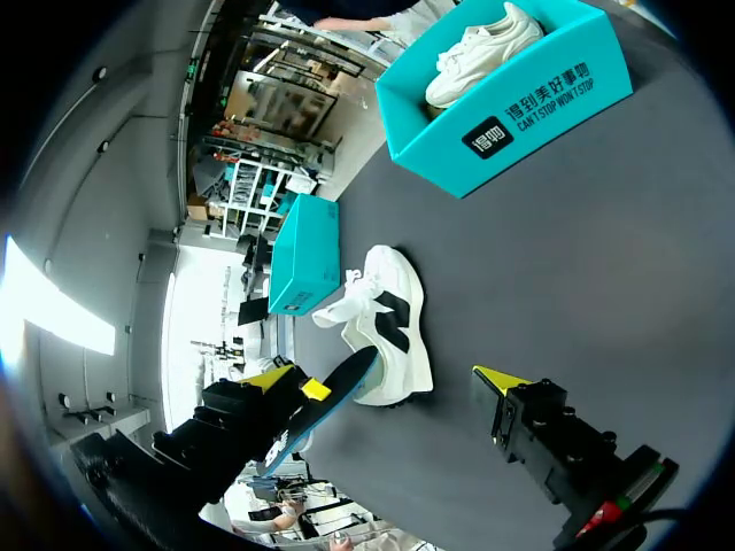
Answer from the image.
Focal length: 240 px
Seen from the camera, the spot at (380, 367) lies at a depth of 0.35 m.
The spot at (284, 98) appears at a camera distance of 3.73 m.
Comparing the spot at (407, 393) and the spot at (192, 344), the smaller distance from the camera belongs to the spot at (407, 393).
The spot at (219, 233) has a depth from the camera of 4.13 m.
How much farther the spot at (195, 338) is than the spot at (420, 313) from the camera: 2.87 m.
